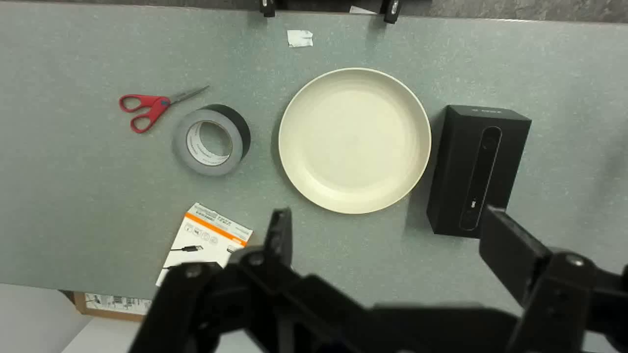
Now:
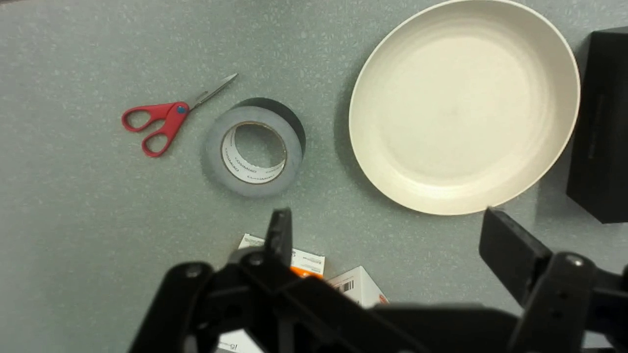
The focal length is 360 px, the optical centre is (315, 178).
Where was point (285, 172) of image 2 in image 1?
[228, 161]
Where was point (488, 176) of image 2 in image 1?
[373, 190]
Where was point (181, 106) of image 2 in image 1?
[164, 100]
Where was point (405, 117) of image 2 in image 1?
[320, 138]
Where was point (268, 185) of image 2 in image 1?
[216, 168]
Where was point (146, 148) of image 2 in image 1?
[133, 125]
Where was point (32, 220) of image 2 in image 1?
[32, 163]
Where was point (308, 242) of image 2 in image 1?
[242, 217]
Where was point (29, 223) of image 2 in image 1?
[30, 165]
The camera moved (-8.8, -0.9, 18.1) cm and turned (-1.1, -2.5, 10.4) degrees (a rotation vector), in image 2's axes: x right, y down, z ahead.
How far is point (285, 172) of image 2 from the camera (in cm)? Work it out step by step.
Match in image 1: (228, 161)
Lens distortion: small
With the camera's turn undone = (228, 161) rotated by (1.1, 2.5, -10.4) degrees = (242, 169)
Shift in x = 242 - 285 = -43 px
Pixels from centre = 242 - 315 = -73 px
Depth = (focal length * move right - pixels from centre * move ahead) / shift = (360 * (-8.8) - (-73) * 18.1) / (-43) = (-3168 - (-1321.3)) / (-43) = -1846.7 / (-43) = 42.9 cm
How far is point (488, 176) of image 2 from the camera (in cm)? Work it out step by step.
Match in image 1: (373, 190)
Lens distortion: small
With the camera's turn undone = (373, 190) rotated by (1.1, 2.5, -10.4) degrees = (390, 171)
Shift in x = 390 - 488 = -98 px
Pixels from centre = 390 - 315 = 75 px
Depth = (focal length * move right - pixels from centre * move ahead) / shift = (360 * (-8.8) - 75 * 18.1) / (-98) = (-3168 - 1357.5) / (-98) = -4525.5 / (-98) = 46.2 cm
